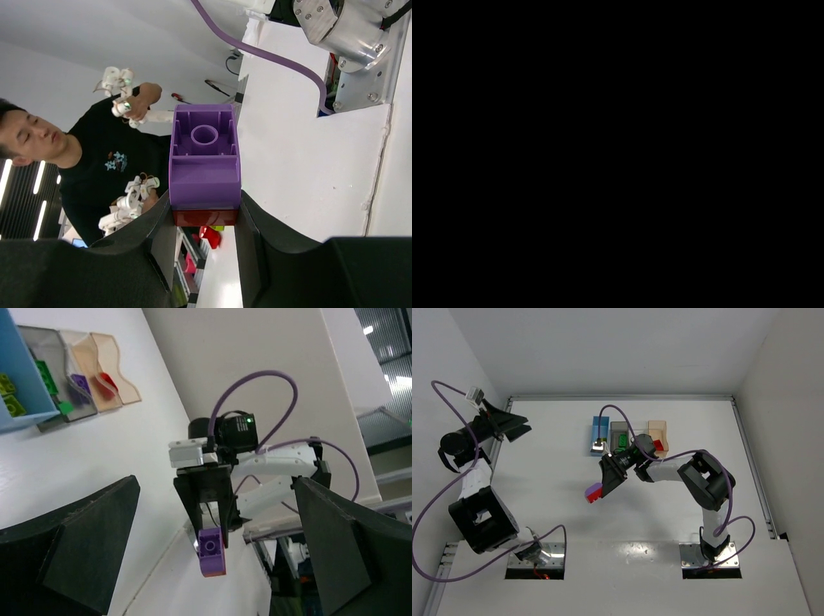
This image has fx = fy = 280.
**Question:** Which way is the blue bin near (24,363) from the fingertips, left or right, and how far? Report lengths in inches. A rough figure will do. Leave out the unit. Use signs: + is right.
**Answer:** -12

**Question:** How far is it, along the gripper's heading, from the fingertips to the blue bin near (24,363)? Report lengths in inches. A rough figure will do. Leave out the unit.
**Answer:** 11

